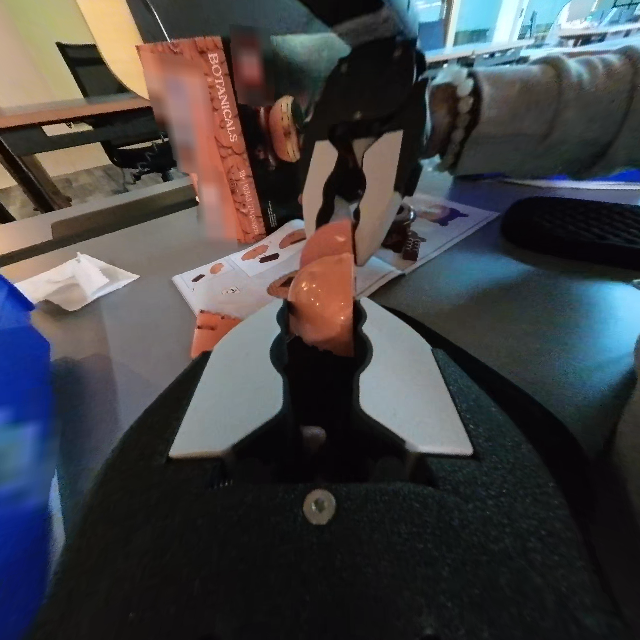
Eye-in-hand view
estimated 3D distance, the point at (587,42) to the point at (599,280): 575 centimetres
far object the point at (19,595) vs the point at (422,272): the point at (422,272)
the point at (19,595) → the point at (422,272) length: 33 centimetres
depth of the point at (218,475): 6 centimetres
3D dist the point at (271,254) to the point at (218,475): 30 centimetres
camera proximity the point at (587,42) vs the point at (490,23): the point at (587,42)
